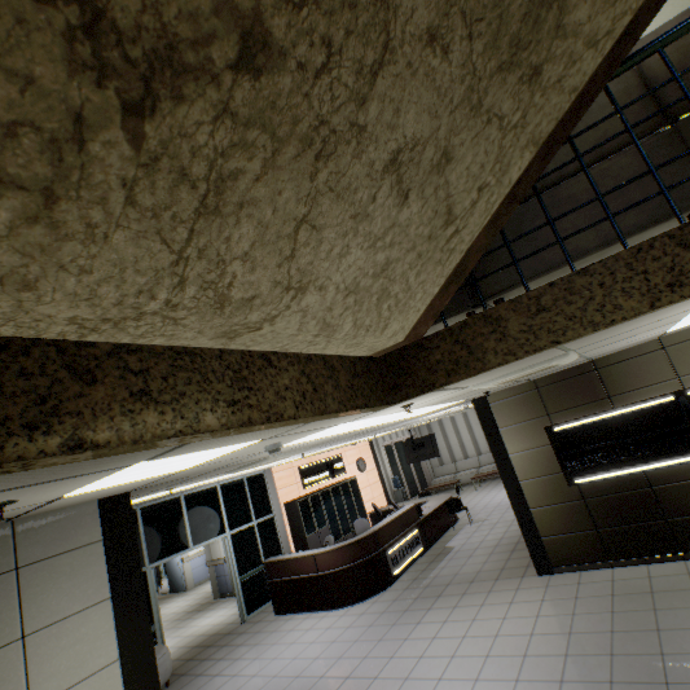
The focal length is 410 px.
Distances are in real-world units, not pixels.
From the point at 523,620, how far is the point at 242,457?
4.98 meters

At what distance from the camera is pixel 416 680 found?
546 centimetres

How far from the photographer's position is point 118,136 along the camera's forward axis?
781mm

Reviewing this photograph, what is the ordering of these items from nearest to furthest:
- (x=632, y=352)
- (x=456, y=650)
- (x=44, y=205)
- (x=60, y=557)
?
(x=44, y=205), (x=60, y=557), (x=456, y=650), (x=632, y=352)

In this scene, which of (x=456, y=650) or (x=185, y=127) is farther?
(x=456, y=650)

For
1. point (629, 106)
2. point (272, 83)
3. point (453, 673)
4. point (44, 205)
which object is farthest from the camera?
point (453, 673)

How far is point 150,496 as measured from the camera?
6.65 m

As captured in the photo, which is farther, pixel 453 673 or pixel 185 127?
pixel 453 673

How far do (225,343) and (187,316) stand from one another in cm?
32

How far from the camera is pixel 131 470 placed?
248 cm

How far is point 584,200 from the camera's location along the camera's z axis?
2.27 m

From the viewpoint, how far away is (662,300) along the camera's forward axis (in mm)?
1783

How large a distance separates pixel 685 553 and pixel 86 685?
25.9 ft

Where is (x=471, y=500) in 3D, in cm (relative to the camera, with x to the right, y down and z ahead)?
(485, 592, 1580)

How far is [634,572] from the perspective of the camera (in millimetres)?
6438

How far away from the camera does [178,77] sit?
0.79m

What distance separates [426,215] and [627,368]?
686 centimetres

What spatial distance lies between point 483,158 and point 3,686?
4.55 m

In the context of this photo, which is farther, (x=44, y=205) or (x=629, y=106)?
(x=629, y=106)

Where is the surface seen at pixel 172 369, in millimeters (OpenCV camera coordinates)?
(-550, 78, 1329)

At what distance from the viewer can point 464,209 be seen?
1846 mm

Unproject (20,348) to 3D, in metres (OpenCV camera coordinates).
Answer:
(-0.78, 0.01, 1.01)

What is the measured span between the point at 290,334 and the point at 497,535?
1091cm
